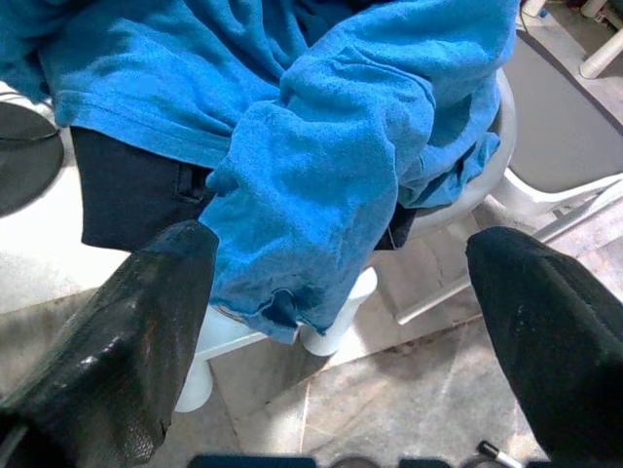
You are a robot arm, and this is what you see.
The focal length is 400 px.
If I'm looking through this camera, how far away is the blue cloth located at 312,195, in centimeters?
Roughly 14.6 cm.
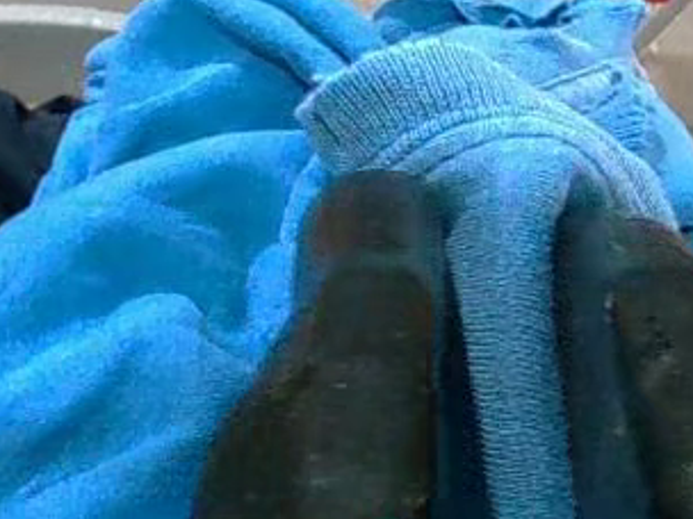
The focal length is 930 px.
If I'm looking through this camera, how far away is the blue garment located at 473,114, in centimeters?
Roughly 9.9 cm.
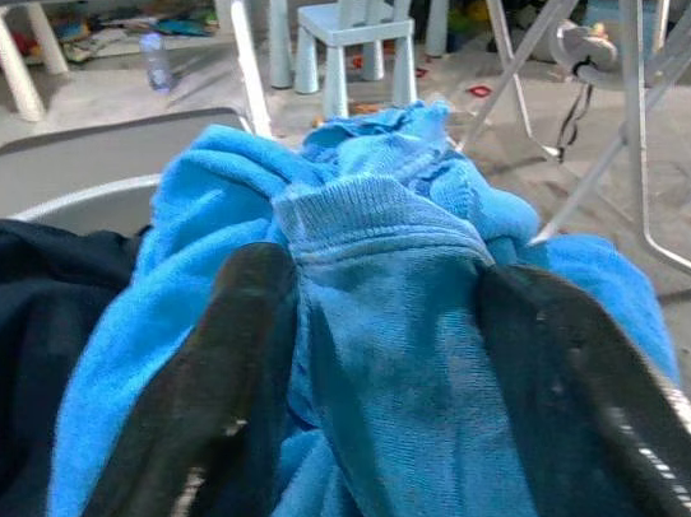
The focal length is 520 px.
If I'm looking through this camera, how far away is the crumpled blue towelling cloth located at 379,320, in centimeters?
Roughly 9.8 cm.
